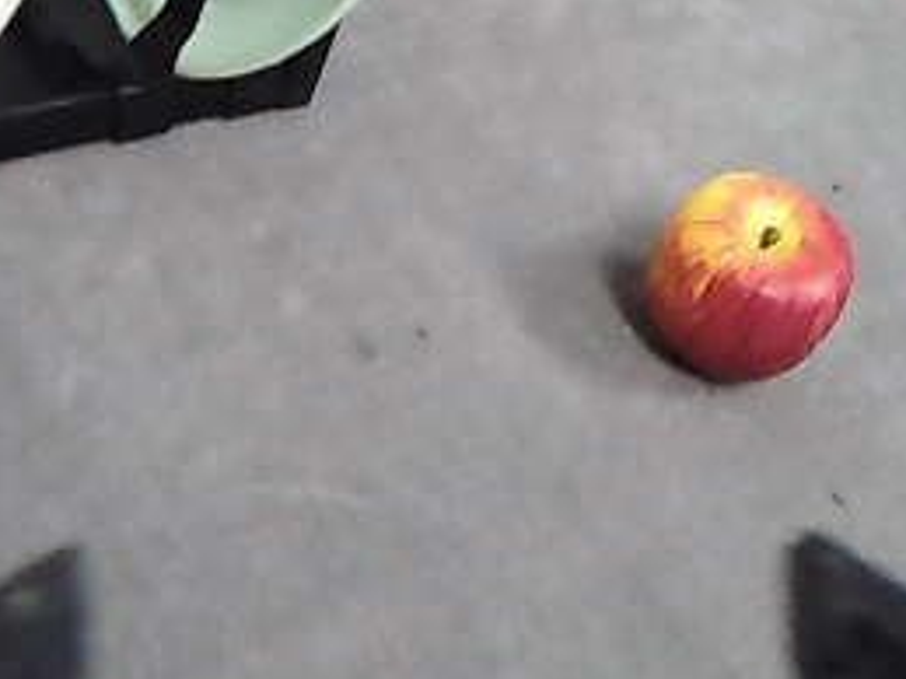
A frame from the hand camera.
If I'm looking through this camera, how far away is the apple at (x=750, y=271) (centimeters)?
56.0 cm

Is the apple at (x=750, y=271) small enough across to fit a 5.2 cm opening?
no

